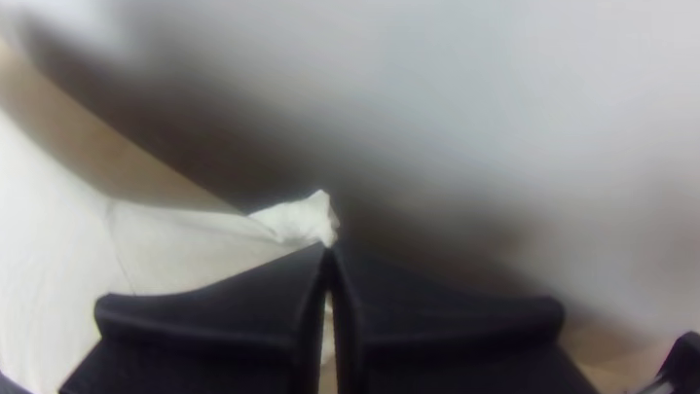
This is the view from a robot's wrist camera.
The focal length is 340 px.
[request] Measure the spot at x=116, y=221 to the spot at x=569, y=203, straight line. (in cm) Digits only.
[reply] 35.4
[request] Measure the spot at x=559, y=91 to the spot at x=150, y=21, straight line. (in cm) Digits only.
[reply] 35.6
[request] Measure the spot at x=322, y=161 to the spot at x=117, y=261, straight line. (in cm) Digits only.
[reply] 19.9
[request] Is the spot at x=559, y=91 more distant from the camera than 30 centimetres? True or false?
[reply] false
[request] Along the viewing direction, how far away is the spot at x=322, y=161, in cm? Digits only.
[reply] 31.1
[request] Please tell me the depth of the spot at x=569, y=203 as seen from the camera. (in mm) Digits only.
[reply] 244
